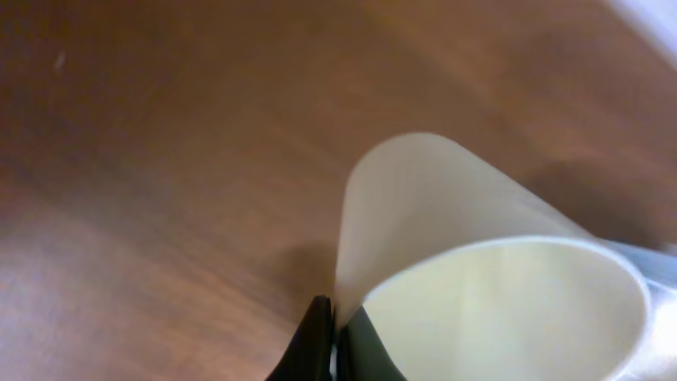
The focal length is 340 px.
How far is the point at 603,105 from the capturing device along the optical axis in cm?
32.9

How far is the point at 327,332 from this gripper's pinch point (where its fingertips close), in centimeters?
2.2

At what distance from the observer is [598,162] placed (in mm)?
338

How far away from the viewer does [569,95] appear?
32.3 centimetres

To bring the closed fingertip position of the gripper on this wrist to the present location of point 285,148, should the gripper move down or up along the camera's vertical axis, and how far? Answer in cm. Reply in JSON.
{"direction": "up", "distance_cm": 7.0}

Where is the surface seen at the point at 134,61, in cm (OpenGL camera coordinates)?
(-16.1, 10.2, -26.7)

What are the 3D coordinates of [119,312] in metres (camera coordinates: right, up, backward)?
(-0.193, -0.105, -0.296)

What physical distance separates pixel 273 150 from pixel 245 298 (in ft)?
0.446

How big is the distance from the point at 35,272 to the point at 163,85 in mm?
188

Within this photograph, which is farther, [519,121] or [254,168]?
[519,121]

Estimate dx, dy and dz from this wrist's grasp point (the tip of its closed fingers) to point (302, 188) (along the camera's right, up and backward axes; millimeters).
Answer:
(-32, 36, -206)

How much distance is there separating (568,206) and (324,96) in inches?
10.44

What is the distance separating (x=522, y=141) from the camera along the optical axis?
32.3 cm

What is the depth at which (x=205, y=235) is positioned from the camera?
296 millimetres

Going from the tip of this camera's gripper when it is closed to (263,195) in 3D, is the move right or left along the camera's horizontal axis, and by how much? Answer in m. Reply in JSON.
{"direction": "left", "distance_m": 0.065}

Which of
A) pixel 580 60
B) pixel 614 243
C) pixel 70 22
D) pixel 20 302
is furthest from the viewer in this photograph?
pixel 614 243

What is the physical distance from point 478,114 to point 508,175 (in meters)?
0.066

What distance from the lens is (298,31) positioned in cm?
28.0

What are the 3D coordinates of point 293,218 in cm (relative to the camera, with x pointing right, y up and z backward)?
(-4.1, -2.4, -30.4)

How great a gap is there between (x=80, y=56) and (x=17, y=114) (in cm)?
6.6

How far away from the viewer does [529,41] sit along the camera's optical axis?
0.309 metres

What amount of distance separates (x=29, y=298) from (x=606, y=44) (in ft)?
1.840

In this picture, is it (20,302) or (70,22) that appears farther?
(20,302)

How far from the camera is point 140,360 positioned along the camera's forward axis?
30.6 cm

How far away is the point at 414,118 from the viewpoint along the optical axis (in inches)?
12.03

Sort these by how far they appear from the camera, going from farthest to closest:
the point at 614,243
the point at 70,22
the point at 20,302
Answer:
the point at 614,243 → the point at 20,302 → the point at 70,22

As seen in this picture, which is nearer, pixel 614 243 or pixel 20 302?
pixel 20 302
